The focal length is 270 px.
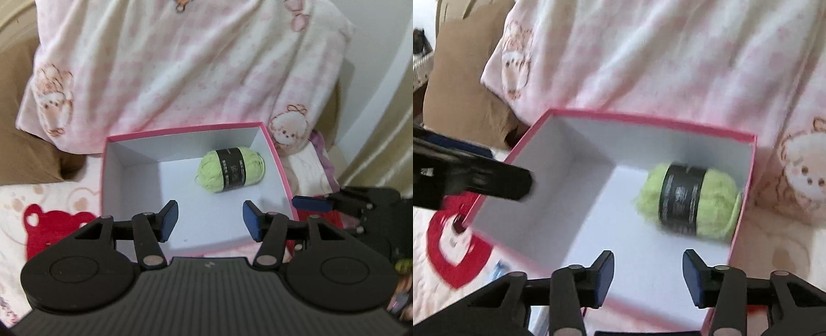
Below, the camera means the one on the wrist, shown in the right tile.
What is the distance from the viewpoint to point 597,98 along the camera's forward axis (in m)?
0.348

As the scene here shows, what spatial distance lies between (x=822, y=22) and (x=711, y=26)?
120 mm

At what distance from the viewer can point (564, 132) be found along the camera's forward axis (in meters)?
0.344

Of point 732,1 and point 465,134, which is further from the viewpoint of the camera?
point 465,134

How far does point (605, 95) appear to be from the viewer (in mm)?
342

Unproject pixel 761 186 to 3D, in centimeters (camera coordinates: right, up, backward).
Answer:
(15.5, -1.8, -26.9)

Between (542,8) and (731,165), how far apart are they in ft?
1.094

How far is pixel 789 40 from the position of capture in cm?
20.2

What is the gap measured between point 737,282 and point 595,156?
1.001ft

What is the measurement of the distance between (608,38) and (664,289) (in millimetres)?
304

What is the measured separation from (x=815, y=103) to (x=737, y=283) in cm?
21.9

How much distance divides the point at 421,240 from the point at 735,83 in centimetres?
54.7

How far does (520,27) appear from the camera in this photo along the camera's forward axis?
36.5 centimetres

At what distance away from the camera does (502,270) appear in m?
0.289

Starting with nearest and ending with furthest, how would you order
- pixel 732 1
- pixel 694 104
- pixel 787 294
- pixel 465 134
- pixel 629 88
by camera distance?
1. pixel 787 294
2. pixel 732 1
3. pixel 694 104
4. pixel 629 88
5. pixel 465 134

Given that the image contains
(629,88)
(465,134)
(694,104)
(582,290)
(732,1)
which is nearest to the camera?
(582,290)

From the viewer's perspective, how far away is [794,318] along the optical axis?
52mm

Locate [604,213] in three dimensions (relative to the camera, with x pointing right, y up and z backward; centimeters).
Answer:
(-1.8, -5.3, -31.9)

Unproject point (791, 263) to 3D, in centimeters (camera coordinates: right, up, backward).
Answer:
(17.8, -9.7, -22.7)

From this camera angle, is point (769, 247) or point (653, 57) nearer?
point (769, 247)

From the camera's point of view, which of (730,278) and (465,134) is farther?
(465,134)

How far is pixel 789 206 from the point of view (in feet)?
0.852

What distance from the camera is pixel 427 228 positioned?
0.404 meters
